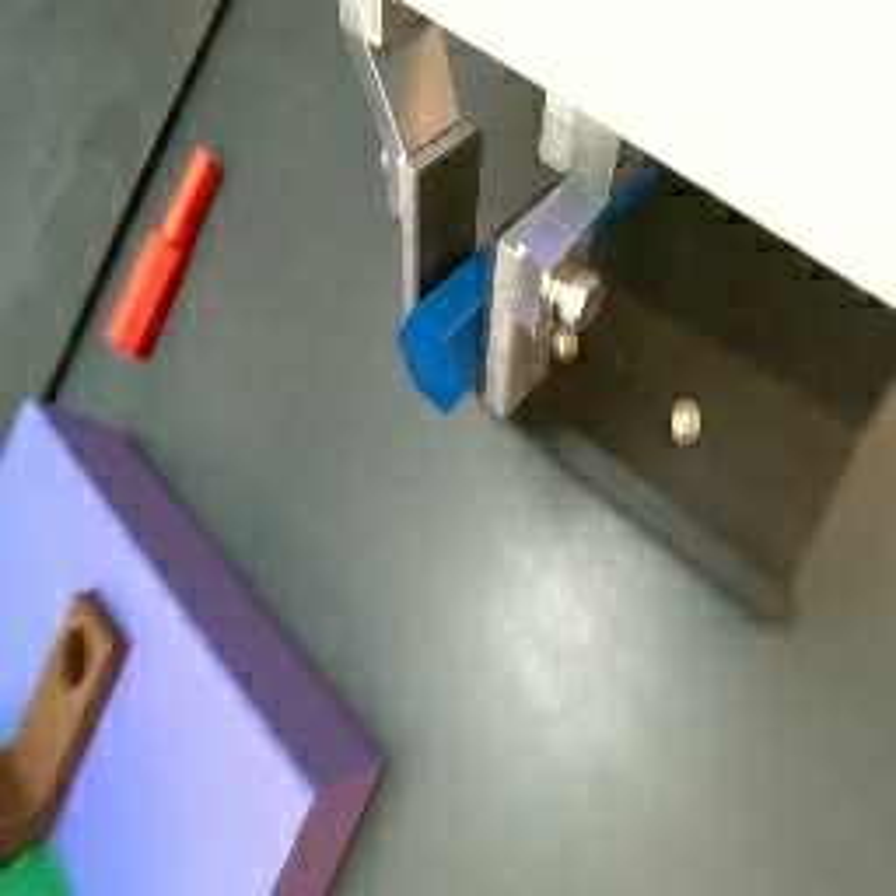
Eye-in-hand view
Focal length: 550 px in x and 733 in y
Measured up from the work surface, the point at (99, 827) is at 5.4 centimetres.
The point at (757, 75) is 16.0 centimetres above the work surface.
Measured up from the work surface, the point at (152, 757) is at 5.4 centimetres.
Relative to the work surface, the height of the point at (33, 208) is 4.0 centimetres.
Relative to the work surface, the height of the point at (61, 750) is 6.4 centimetres.
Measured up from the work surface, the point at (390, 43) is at 12.9 centimetres.
